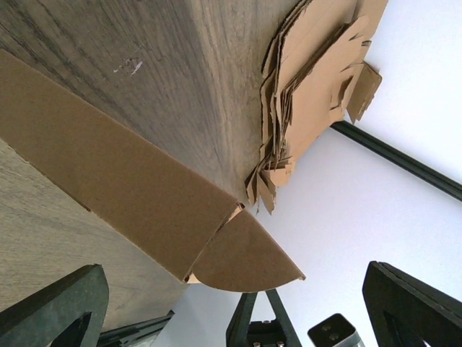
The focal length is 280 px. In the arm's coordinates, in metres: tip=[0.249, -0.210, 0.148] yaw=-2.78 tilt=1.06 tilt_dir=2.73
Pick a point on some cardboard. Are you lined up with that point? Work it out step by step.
Cardboard: pixel (178, 217)
Going straight down, the gripper lands at: (1, 89)
Gap right in the image: about 0.002 m
Gap up in the image: about 0.014 m, ignoring height (the point only appears below the landing spot because of the viewpoint)
Image right, in the arm's axes = (cos(yaw), sin(yaw)) = (cos(-2.78), sin(-2.78)) = (-0.935, -0.354)
Image up, in the arm's axes = (-sin(yaw), cos(yaw)) = (0.354, -0.935)
Move = gap right * image right + gap up * image up = 0.002 * (-0.935, -0.354) + 0.014 * (0.354, -0.935) = (0.003, -0.014) m
Goal = tip + move = (0.249, -0.210) + (0.003, -0.014) = (0.252, -0.224) m
Length of the move = sqrt(0.003^2 + (-0.014)^2) = 0.014 m
Lined up (within 0.02 m)? 0.014 < 0.02, so yes
